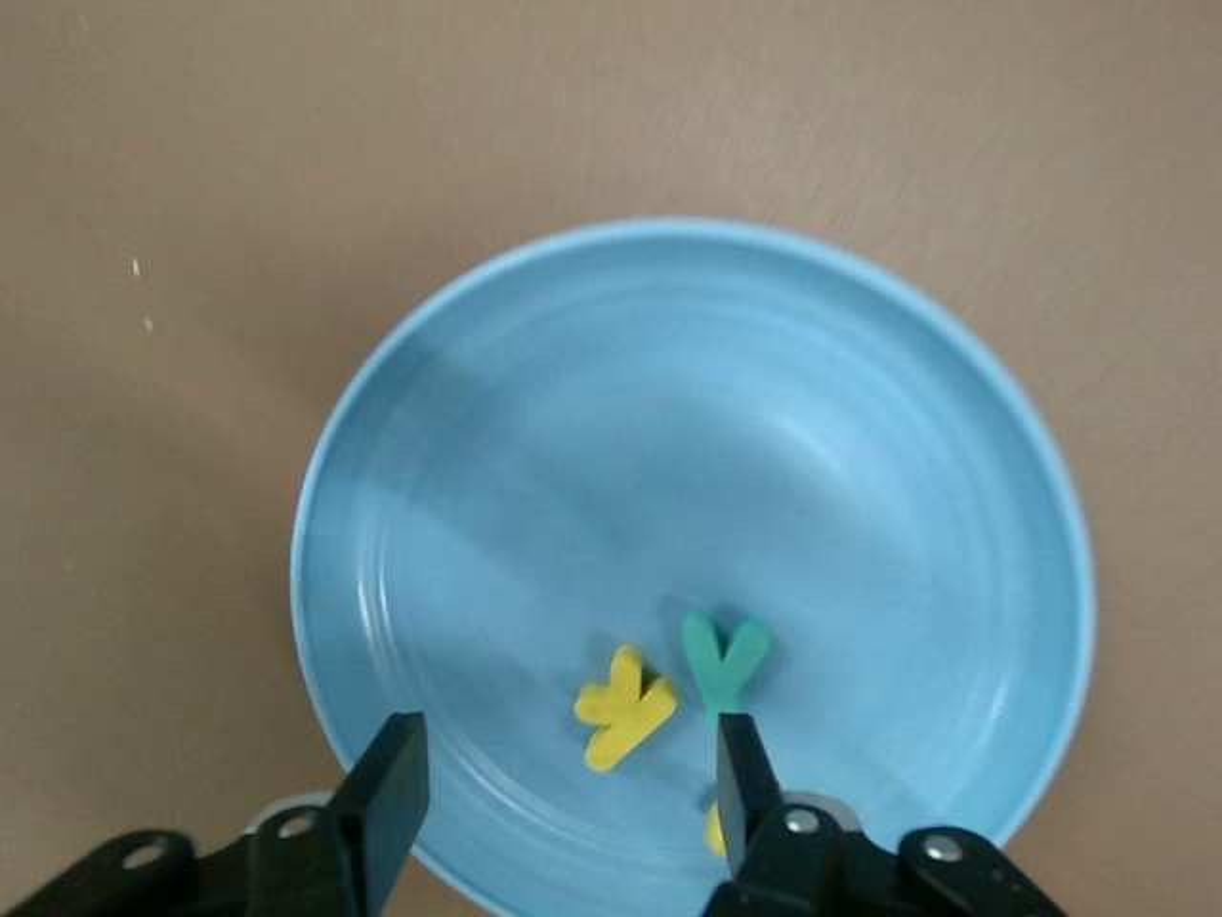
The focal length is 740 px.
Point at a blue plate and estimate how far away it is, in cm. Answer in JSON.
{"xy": [646, 421], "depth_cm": 19.2}
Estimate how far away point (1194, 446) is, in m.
0.180
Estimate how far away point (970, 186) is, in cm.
17.5
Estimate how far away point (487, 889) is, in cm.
20.6
